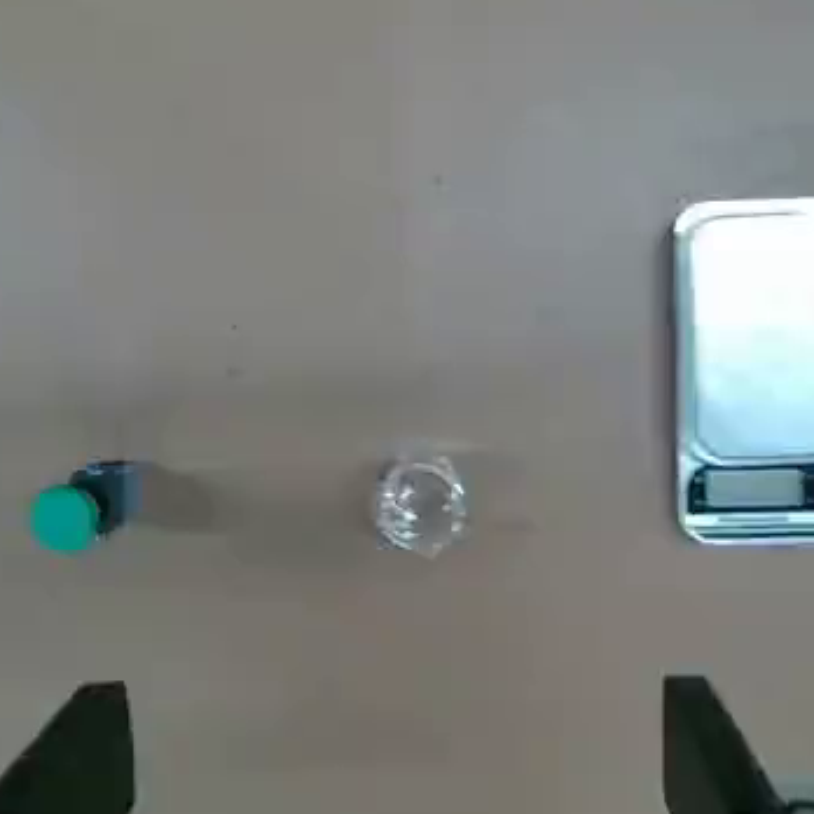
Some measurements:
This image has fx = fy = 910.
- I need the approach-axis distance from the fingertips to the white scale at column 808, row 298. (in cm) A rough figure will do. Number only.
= 37
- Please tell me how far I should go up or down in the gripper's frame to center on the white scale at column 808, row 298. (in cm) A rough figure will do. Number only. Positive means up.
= 5
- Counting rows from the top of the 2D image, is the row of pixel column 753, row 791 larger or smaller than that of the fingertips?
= larger
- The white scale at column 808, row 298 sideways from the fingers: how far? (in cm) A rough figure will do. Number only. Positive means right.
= 21
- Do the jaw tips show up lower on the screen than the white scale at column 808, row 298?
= yes
